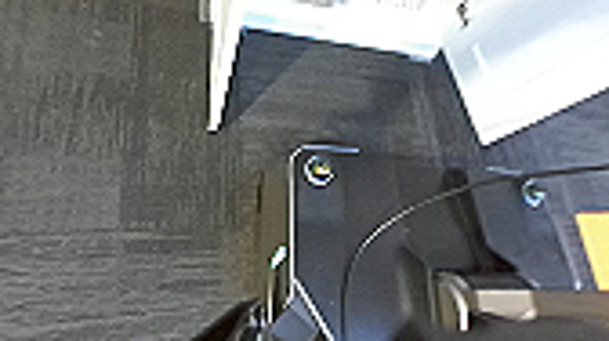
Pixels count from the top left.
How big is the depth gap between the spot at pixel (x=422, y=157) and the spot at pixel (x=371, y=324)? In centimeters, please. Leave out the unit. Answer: 55.9
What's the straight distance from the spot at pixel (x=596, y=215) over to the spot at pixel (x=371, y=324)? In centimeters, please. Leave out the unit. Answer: 128.9
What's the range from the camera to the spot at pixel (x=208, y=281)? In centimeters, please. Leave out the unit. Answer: 73.9
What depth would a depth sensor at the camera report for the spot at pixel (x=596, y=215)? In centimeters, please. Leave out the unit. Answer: 126.1
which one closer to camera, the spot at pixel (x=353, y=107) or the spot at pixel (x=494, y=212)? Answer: spot at pixel (x=494, y=212)
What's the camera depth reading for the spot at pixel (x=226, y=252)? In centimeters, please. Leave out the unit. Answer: 77.5
